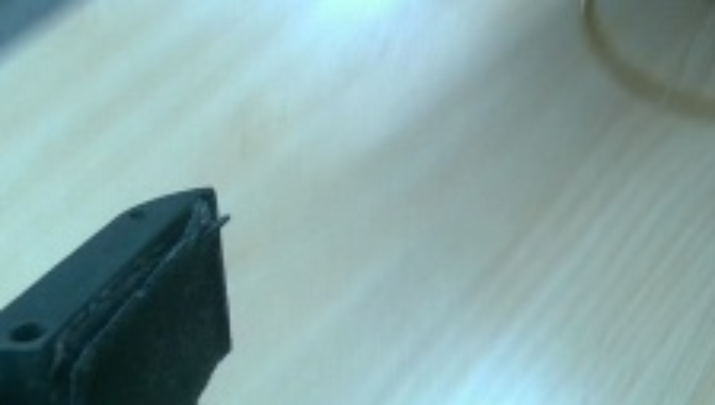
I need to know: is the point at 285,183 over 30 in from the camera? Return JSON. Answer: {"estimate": false}
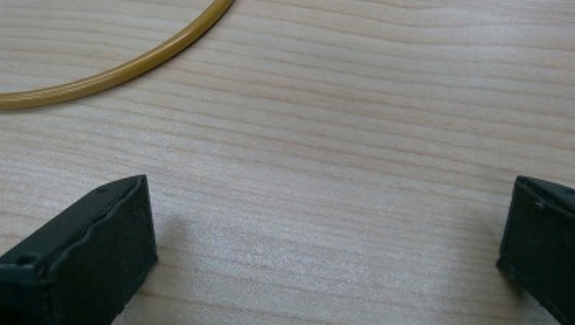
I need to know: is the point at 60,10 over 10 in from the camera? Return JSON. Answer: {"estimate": false}
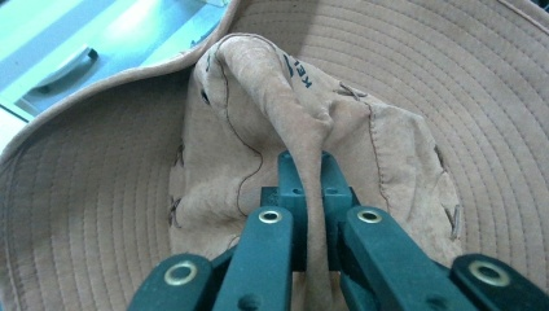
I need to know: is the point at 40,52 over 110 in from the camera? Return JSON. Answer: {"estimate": false}
